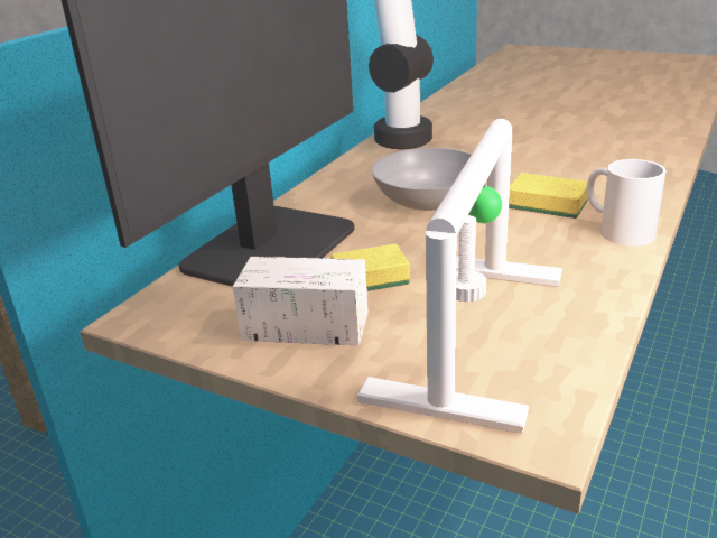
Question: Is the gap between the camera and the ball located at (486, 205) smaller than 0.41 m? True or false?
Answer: False.

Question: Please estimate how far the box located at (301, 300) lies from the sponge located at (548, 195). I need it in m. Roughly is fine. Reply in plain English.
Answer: The distance of the box located at (301, 300) from the sponge located at (548, 195) is about 0.45 m.

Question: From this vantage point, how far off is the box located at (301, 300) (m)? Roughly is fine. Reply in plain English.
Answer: The distance between the lens and the box located at (301, 300) is 0.78 m.

